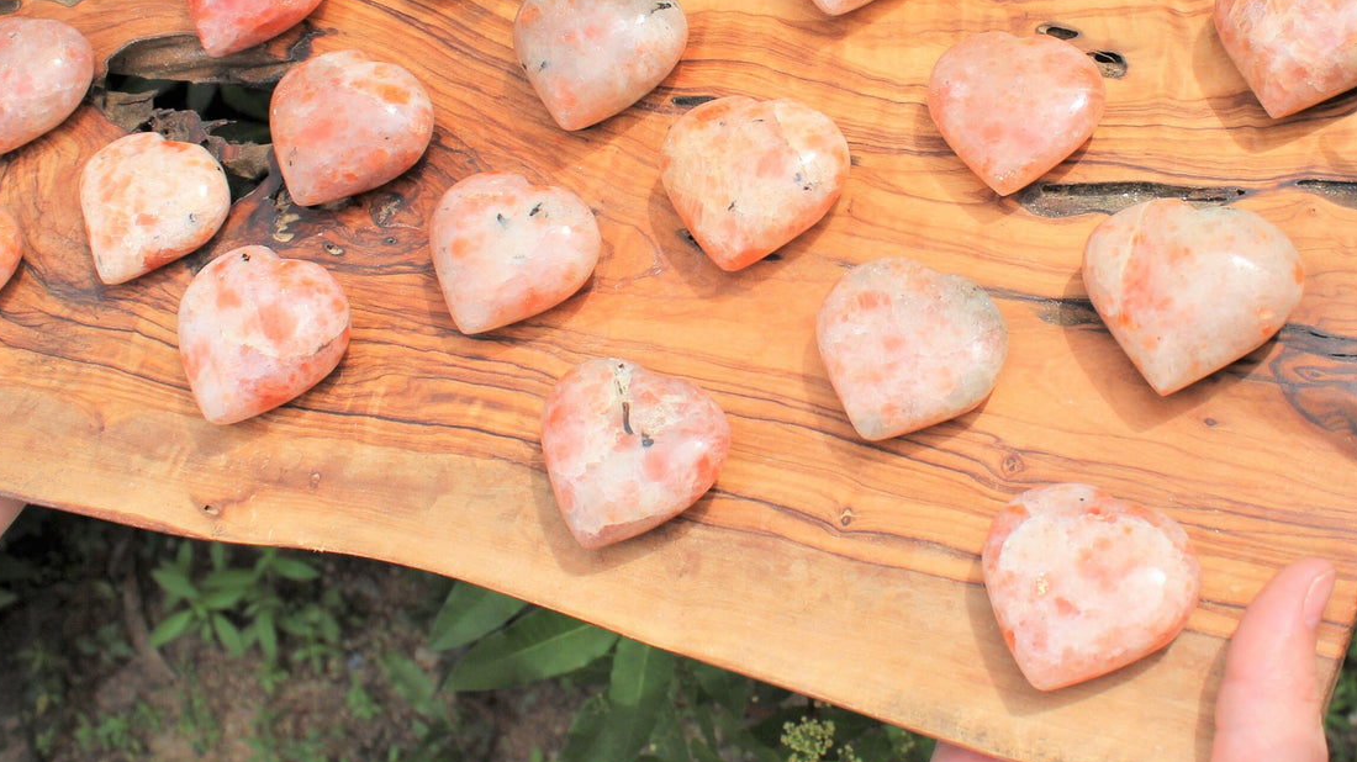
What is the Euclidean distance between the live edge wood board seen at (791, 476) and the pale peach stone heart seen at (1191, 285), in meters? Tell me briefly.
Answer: Roughly 0.101 m in a straight line.
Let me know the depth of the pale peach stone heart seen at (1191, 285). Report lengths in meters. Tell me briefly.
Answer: Its depth is about 0.397 m.
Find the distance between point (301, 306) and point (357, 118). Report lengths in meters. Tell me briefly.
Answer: My estimate is 0.052 m.
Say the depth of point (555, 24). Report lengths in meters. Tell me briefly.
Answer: Close to 0.452 m.
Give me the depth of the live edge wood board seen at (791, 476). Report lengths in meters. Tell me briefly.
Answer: The camera is 0.417 m from the live edge wood board seen at (791, 476).
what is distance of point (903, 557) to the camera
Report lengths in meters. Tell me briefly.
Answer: Estimated at 0.405 m.
